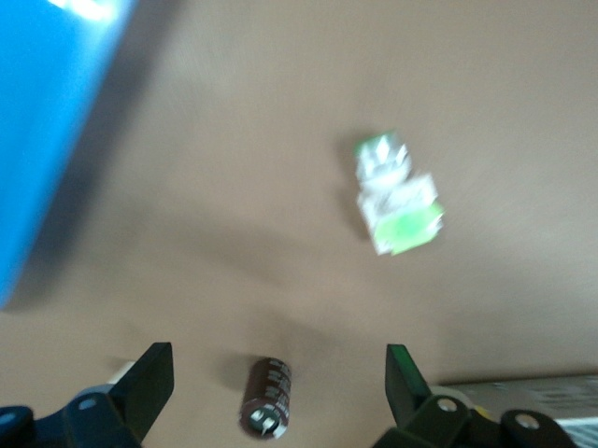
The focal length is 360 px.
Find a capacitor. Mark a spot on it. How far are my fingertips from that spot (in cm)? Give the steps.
Where the fingertips would meet: pixel (279, 364), depth ≈ 16.4 cm
Capacitor: pixel (267, 399), depth ≈ 21.4 cm
Ahead = object depth - fingertip depth = 21.4 - 16.4 = 5.0 cm
Right of the fingertips ≈ -1.0 cm
Down from the fingertips ≈ 4.0 cm
Distance = sqrt(ahead^2 + right^2 + down^2) = sqrt(5.0^2 + (-1.0)^2 + 4.0^2) = 6.5 cm
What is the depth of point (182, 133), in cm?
21.6
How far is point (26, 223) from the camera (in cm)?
20.1
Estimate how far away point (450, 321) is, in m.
0.24
